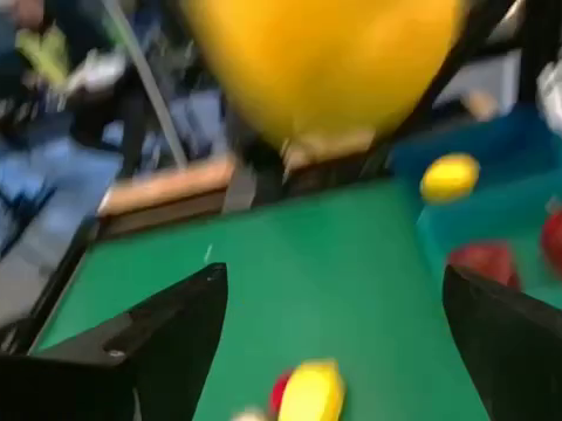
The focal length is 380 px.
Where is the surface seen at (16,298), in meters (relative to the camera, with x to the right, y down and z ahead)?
(-1.462, 0.491, 2.173)

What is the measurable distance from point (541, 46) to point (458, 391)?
37.4 cm

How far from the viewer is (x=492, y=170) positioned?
18.99 inches

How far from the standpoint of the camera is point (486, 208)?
14.88 inches

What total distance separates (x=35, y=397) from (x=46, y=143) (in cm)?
434.3

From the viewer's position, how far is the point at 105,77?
6.291ft

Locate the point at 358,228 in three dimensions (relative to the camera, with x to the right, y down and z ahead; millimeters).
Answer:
(104, 24, 497)

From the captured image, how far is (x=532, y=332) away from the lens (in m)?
0.069

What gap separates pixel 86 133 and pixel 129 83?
92.7 centimetres

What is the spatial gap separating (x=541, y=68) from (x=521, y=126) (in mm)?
70

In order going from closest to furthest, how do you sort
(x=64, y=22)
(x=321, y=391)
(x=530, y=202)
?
(x=321, y=391) < (x=530, y=202) < (x=64, y=22)

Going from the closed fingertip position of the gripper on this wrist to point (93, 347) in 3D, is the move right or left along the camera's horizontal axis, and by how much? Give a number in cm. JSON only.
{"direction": "left", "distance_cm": 4.6}

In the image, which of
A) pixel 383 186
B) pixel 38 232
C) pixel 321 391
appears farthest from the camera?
pixel 38 232

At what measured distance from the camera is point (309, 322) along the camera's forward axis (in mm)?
424

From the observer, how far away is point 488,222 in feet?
1.282

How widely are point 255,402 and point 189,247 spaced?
281 mm

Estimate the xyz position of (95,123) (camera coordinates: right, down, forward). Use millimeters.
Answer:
(-1259, -594, 2656)

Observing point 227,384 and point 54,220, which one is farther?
point 54,220

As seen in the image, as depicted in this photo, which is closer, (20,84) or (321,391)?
(321,391)

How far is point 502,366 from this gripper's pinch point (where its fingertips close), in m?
0.046

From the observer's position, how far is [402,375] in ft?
1.135

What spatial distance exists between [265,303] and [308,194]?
7.39 inches

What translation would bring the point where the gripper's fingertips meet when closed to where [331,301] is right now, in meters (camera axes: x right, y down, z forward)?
(0.042, 0.084, 0.325)

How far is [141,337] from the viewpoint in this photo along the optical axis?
63mm

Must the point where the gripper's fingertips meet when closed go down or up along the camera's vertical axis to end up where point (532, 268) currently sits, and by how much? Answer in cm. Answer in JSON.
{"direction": "down", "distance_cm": 4.0}

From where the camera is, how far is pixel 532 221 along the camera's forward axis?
389 millimetres

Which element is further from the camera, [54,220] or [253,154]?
[54,220]
